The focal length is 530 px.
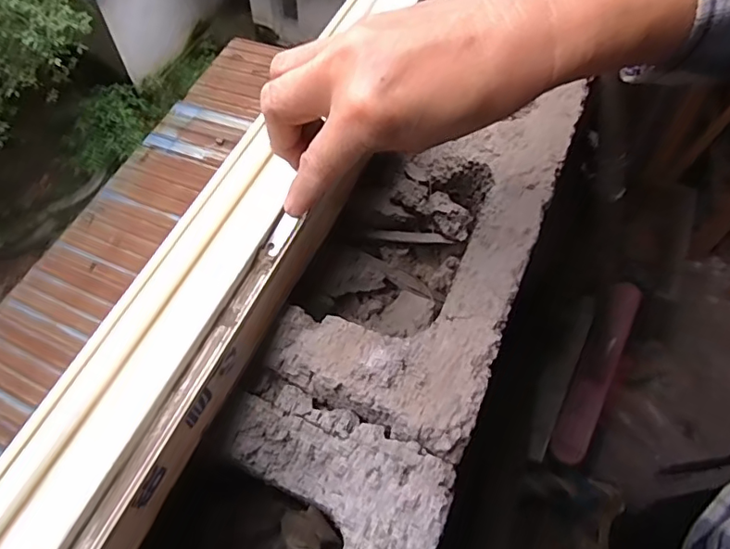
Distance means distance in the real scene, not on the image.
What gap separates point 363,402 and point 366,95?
0.146m

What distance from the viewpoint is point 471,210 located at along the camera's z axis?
389 millimetres

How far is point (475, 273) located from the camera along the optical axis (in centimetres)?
30.9

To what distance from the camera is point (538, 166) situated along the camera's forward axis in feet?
1.151

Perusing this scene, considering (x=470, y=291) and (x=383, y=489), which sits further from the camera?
(x=470, y=291)

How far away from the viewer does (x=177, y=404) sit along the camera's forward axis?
246mm

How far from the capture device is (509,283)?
0.306 metres

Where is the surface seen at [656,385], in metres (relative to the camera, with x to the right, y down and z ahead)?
(0.565, 0.215, 1.103)

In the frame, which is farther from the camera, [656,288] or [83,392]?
[656,288]

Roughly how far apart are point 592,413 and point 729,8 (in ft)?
2.382

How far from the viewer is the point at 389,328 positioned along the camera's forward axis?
0.357 m

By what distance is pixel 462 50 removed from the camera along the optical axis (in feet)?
0.720

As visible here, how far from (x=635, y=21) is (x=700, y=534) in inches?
19.62

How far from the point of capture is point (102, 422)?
0.245 metres

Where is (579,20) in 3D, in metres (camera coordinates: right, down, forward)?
(0.087, -0.104, 0.224)

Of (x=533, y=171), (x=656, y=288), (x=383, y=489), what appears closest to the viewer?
(x=383, y=489)

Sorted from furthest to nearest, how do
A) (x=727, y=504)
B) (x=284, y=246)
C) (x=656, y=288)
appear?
(x=656, y=288) → (x=727, y=504) → (x=284, y=246)

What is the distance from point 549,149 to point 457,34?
0.162 meters

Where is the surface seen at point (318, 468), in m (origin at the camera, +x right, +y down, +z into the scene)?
(-0.025, 0.102, 0.283)

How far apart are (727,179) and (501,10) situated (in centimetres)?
179.5

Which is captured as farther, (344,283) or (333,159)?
(344,283)

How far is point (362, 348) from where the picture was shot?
0.276 metres

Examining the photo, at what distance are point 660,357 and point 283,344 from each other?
1.076 m
